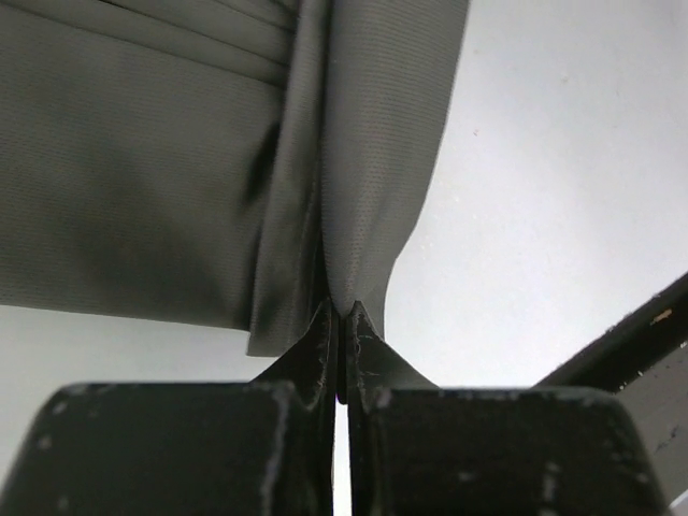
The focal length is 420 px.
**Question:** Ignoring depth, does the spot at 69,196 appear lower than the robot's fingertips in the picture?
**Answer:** no

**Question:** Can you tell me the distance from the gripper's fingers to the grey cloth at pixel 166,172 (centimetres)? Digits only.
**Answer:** 7.4

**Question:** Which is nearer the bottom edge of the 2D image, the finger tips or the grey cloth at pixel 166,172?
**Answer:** the finger tips

